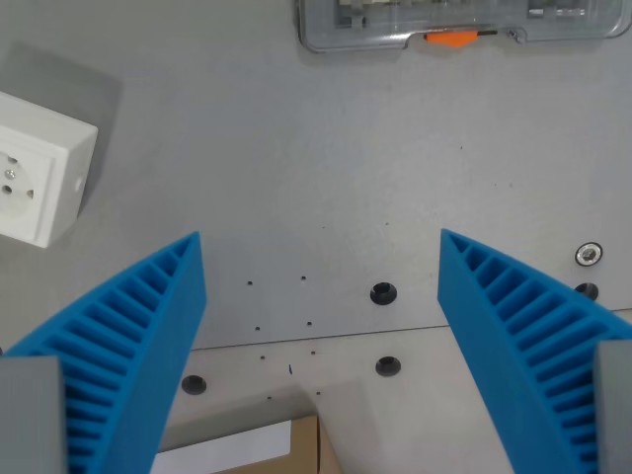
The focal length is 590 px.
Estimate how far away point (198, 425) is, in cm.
44.7
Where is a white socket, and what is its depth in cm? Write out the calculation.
Location: (38, 168)
Opposite edges: (18, 238), (49, 110)
Apparent size = sqrt((49 - 18)^2 + (238 - 110)^2) = 132 px
Actual size ≈ 7.4 cm
Depth = focal length * actual size / apparent size = 590 * 7.4 / 132 = 33.1 cm
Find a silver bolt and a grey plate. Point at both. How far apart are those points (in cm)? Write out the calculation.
Silver bolt: pixel (589, 254), depth ≈ 39.1 cm
Grey plate: pixel (326, 158), depth ≈ 36.0 cm
Offset across the image ≈ 18.1 cm
Depth offset = 39.1 - 36.0 = 3.1 cm
Distance = sqrt(offset across the image^2 + depth offset^2) = sqrt(18.1^2 + 3.1^2) = 18.4 cm
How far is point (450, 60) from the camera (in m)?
0.337
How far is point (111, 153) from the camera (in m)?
0.356
